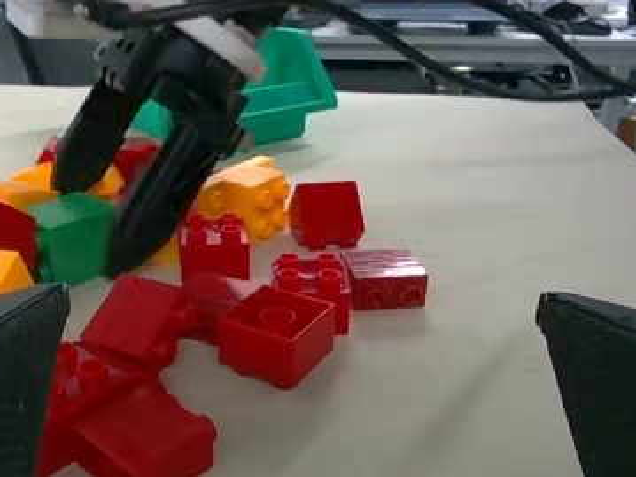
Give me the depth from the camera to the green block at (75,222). approx. 29.1 cm
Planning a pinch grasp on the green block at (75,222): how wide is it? approx. 3.0 cm
